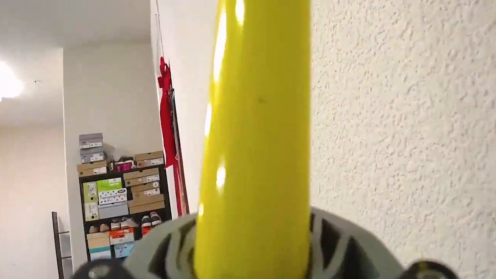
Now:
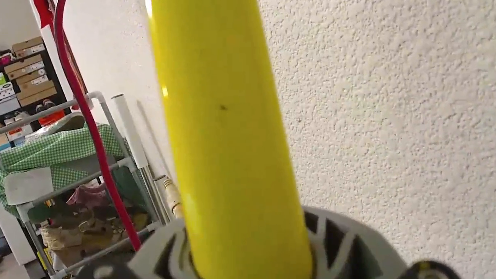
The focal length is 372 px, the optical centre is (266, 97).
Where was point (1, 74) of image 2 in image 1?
[119, 179]
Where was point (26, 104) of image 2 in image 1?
[134, 212]
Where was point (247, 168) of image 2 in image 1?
moved
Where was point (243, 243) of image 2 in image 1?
moved
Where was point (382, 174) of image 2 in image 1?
out of view
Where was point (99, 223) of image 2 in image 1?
out of view
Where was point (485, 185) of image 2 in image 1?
out of view
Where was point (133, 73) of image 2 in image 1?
out of view
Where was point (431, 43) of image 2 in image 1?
out of view
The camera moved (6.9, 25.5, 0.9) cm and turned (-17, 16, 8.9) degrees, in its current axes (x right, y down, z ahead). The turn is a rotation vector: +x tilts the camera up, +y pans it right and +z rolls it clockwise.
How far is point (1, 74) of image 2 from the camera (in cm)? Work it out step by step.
Same point in image 1: (119, 179)
Lens distortion: too large to triangulate
Depth ≈ 271.2 cm
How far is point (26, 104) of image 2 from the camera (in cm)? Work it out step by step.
Same point in image 1: (134, 212)
Lens distortion: too large to triangulate
Depth ≈ 277.0 cm
